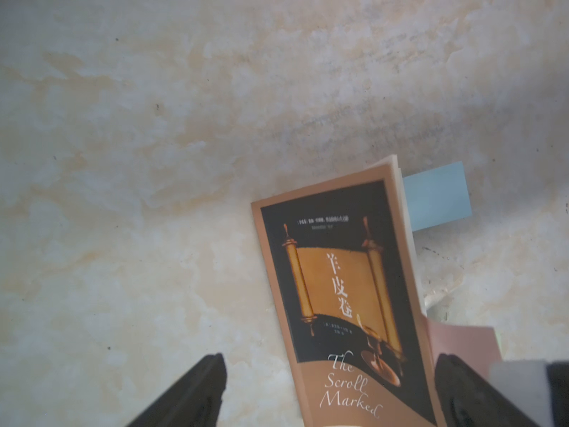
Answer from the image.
Moving a pointer rightward across the image, is the pale blue-green sticky note reached after the book?
A) yes B) no
Answer: A)
Judged from the camera's view, is the sentence 'the pale blue-green sticky note is not on the gripper's right' true or false?
A) false B) true
Answer: A)
